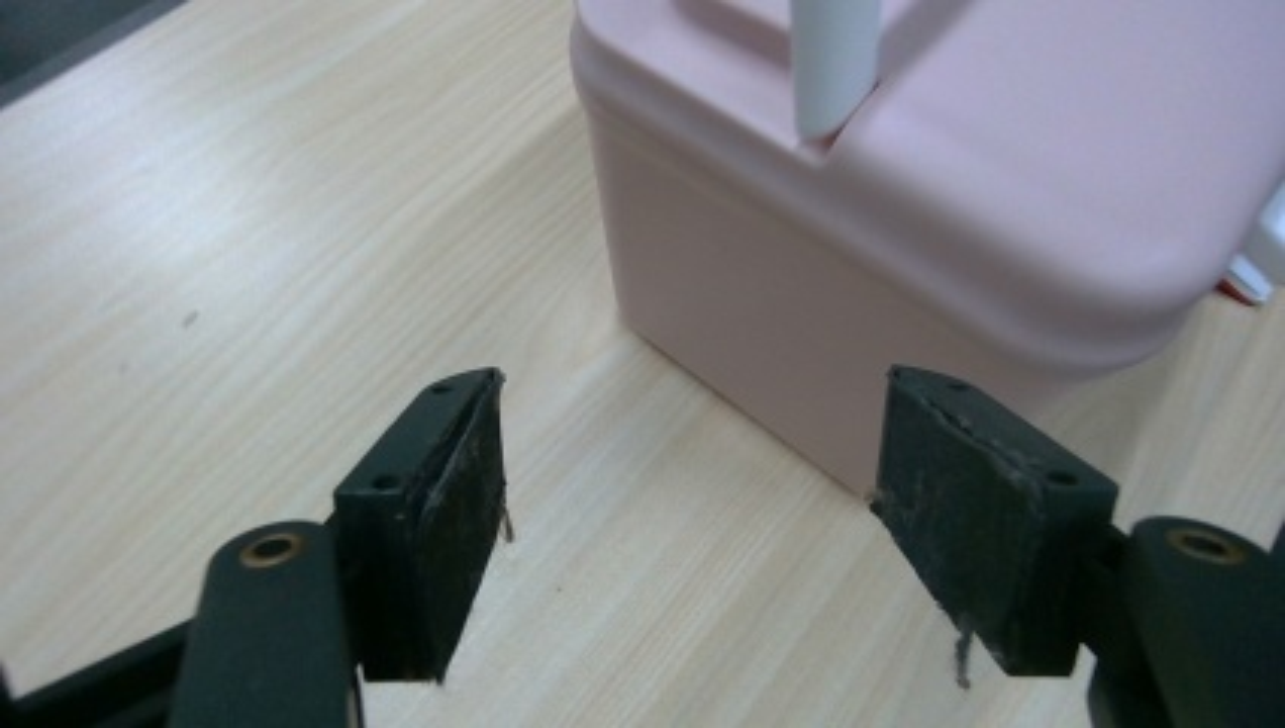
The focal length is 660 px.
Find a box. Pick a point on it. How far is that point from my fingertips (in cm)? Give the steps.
Where the fingertips would meet: at (702, 402), depth ≈ 11.2 cm
Box: at (910, 229), depth ≈ 14.6 cm
Forward = object depth - fingertip depth = 14.6 - 11.2 = 3.4 cm
Right of the fingertips ≈ 5.0 cm
Down from the fingertips ≈ -3.7 cm
Distance = √(forward² + right² + down²) = √(3.4² + 5.0² + (-3.7)²) = 7.1 cm
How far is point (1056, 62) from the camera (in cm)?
15.2
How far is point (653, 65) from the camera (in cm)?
16.2
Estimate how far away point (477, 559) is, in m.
0.085
